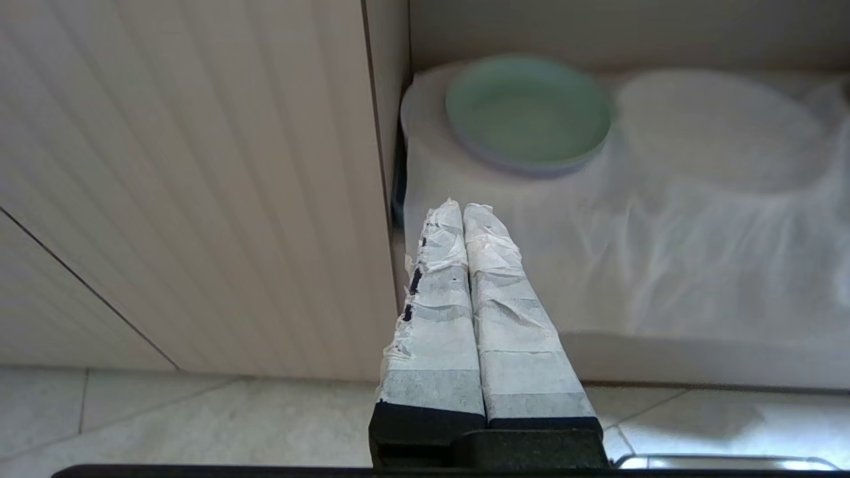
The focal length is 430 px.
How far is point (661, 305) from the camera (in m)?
0.50
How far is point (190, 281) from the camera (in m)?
0.51
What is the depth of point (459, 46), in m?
0.65
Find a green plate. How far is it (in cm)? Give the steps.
Location: (526, 107)
Edges: (448, 88), (605, 138)
Span in the image = sqrt((605 - 448)^2 + (138 - 88)^2) = 165 px
Physical span: about 18.8 cm
Distance from the camera = focal length * physical span / span in the image = 430 * 18.8 / 165 = 49.0 cm
